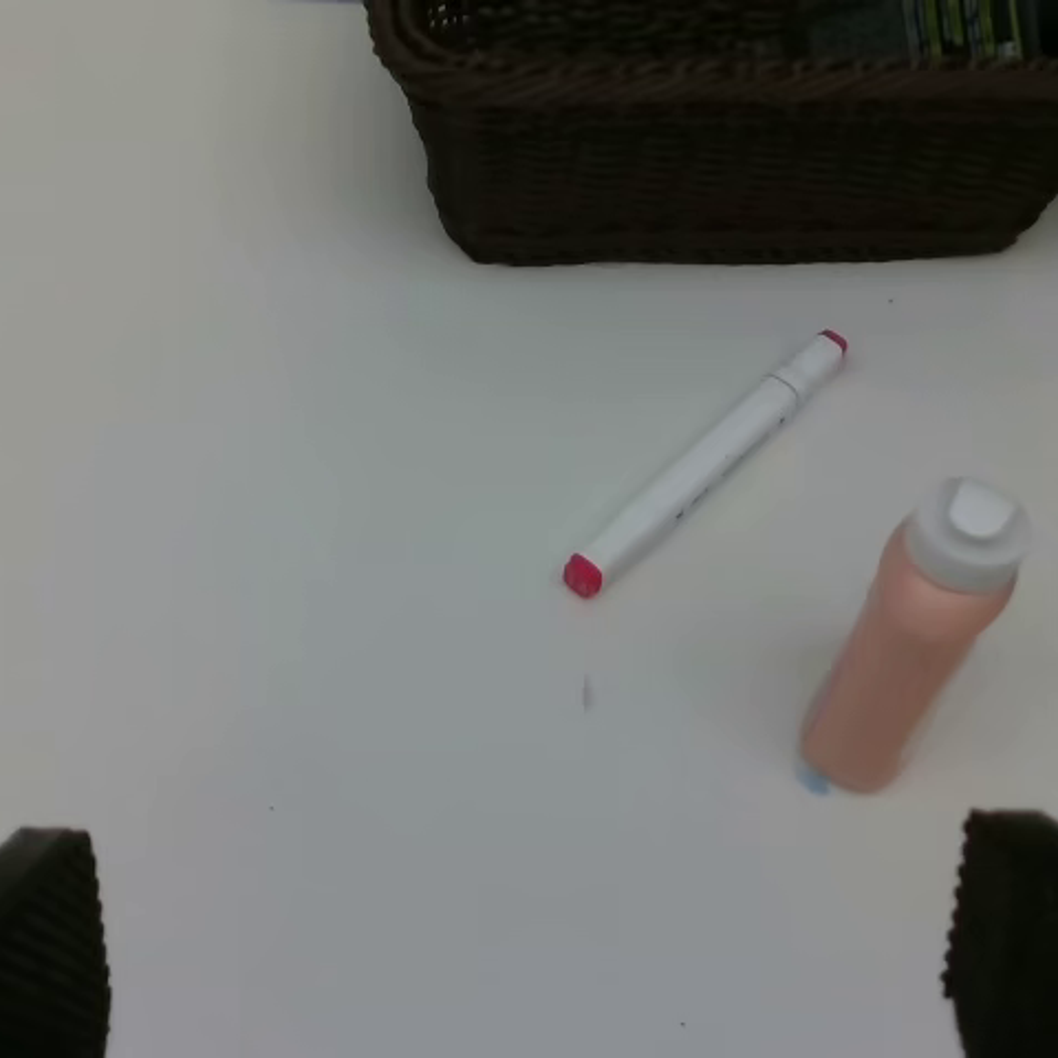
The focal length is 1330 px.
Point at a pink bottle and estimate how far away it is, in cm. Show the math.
Position in the image: (951, 560)
Opposite edges: (865, 606), (959, 663)
Size in pixels = √((959 − 865)² + (663 − 606)²) = 110 px
True size ≈ 2.8 cm
Depth = focal length × true size ÷ size in pixels = 1330 × 2.8 ÷ 110 = 33.9 cm
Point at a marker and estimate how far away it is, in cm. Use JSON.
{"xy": [666, 501], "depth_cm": 45.3}
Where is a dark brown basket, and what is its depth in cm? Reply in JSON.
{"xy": [598, 131], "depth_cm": 44.3}
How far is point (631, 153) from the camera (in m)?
0.46
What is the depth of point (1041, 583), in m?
0.47
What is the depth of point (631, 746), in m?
0.42
